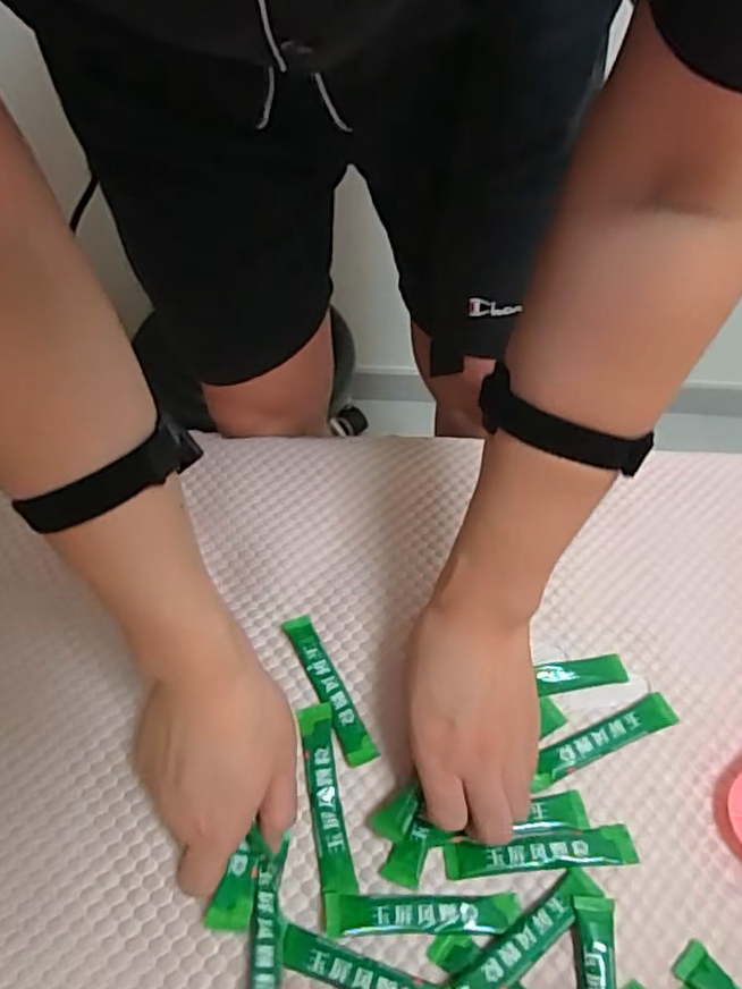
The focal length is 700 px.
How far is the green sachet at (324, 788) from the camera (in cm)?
45.3
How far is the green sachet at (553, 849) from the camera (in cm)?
43.5
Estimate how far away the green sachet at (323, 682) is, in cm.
49.6
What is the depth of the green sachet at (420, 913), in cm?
41.2
